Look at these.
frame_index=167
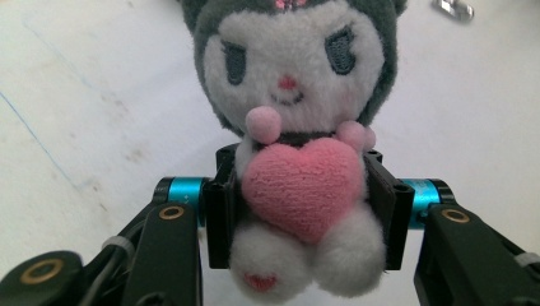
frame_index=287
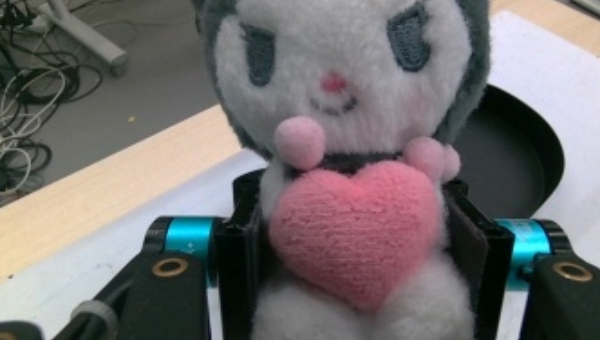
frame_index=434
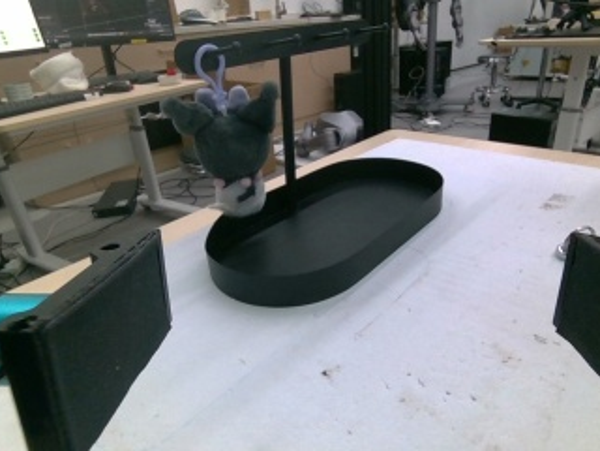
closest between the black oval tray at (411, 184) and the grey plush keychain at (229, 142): The grey plush keychain.
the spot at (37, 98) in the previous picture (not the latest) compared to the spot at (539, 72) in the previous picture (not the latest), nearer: The spot at (539, 72) in the previous picture (not the latest).
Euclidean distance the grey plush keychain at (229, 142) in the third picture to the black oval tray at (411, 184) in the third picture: 270 mm.
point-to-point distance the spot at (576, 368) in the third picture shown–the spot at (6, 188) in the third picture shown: 1816 mm.
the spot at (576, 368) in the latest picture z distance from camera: 239 mm.
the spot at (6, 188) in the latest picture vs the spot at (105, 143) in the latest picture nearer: The spot at (6, 188) in the latest picture.
